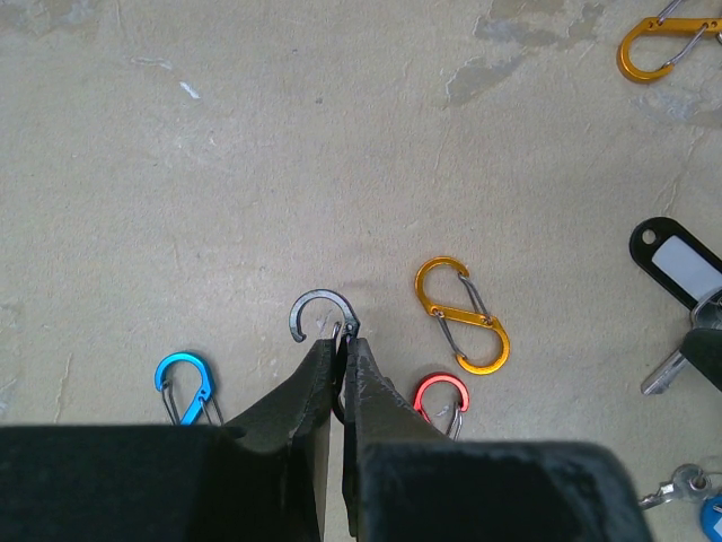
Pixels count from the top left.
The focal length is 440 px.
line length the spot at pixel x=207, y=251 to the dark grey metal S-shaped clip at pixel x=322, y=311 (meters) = 0.053
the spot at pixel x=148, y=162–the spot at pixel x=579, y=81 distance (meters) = 0.178
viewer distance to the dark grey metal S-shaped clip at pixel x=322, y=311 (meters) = 0.180
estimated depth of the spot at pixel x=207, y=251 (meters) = 0.180
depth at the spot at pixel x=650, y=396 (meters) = 0.178
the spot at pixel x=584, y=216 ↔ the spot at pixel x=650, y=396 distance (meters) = 0.079
